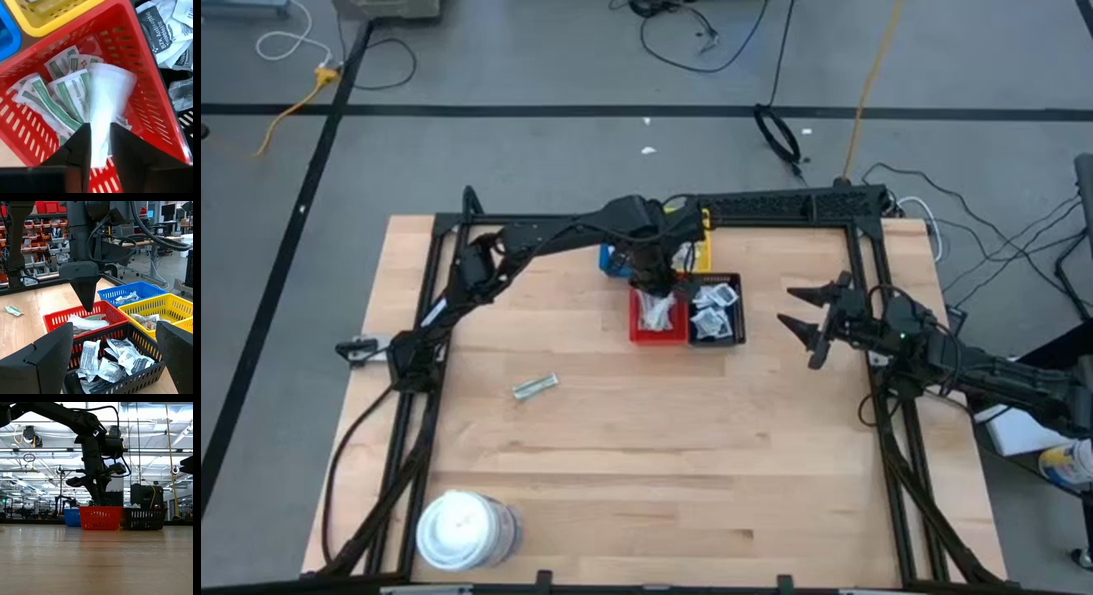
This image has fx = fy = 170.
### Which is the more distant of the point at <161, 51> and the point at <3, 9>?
The point at <161, 51>.

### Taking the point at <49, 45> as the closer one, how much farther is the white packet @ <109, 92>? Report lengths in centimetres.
The white packet @ <109, 92> is farther by 2.9 cm.

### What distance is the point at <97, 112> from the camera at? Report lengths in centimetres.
I'd estimate 13.0 cm.

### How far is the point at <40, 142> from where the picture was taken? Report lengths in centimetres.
It's about 14.6 cm away.

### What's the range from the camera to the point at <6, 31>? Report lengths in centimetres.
Maybe 13.4 cm.

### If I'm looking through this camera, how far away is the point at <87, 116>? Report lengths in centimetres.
About 13.3 cm.

